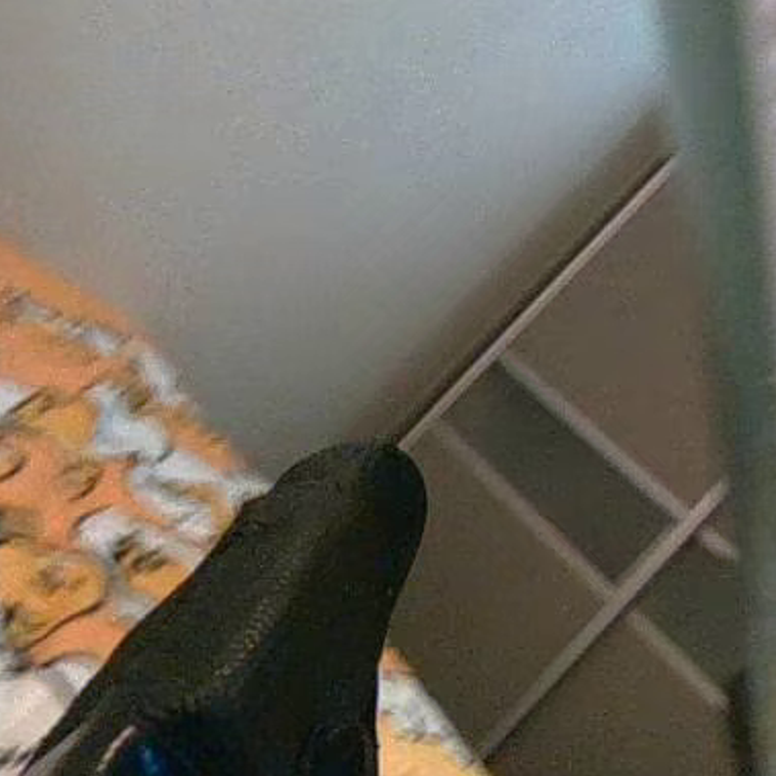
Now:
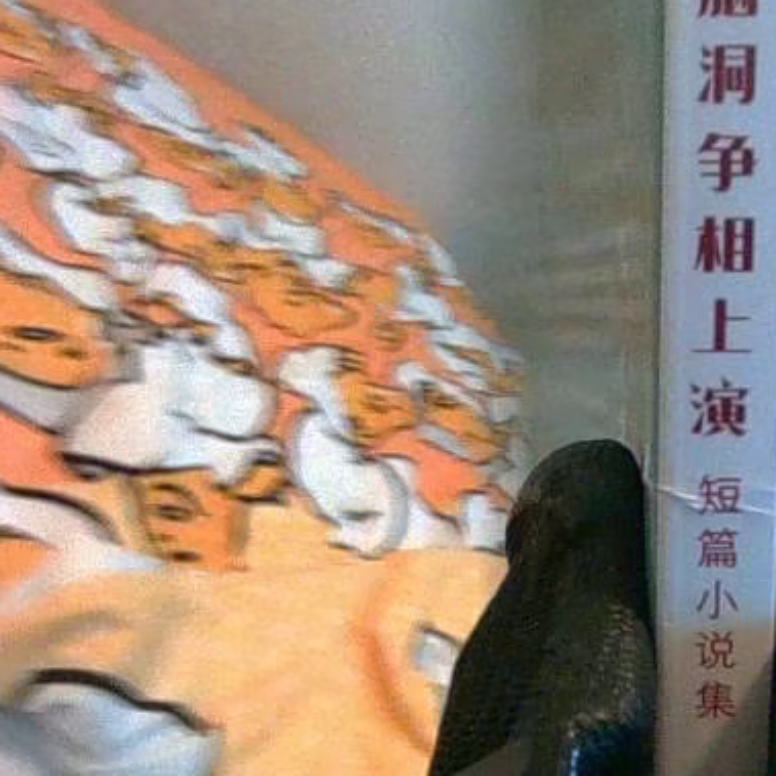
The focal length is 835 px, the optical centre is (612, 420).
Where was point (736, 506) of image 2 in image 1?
moved
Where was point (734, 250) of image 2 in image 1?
moved
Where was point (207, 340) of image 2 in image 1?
out of view
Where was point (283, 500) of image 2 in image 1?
out of view
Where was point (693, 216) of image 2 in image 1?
moved
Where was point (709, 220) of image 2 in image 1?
moved
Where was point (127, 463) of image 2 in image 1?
out of view
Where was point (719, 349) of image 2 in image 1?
moved
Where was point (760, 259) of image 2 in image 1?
moved
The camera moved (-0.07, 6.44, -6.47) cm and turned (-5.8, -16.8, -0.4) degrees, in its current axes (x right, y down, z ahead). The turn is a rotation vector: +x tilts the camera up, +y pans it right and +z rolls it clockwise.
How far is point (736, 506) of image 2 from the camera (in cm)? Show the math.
Same point in image 1: it moved, so can't triangulate
Estimated depth ≈ 6.4 cm
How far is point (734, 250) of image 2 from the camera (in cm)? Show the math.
Same point in image 1: it moved, so can't triangulate
Estimated depth ≈ 6.4 cm
